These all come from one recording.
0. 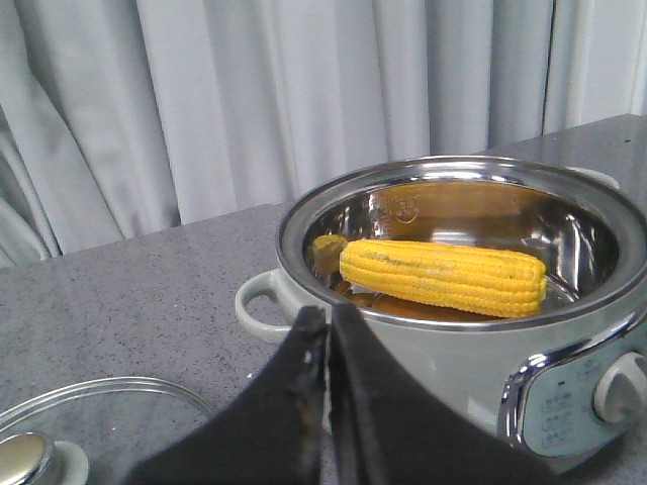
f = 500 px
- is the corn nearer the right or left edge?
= right
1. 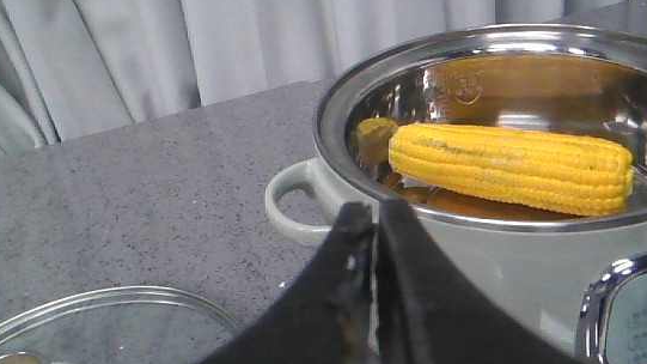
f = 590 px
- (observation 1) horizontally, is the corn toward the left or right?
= right
